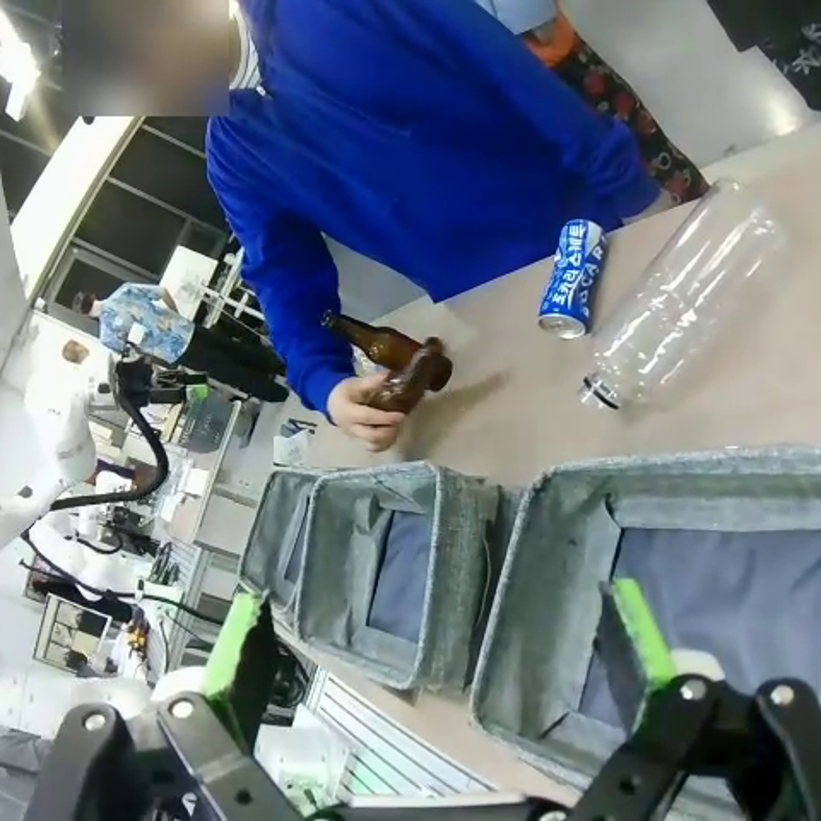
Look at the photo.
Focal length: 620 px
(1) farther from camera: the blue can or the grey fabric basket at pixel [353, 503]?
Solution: The grey fabric basket.
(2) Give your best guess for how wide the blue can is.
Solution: Approximately 1.8 in.
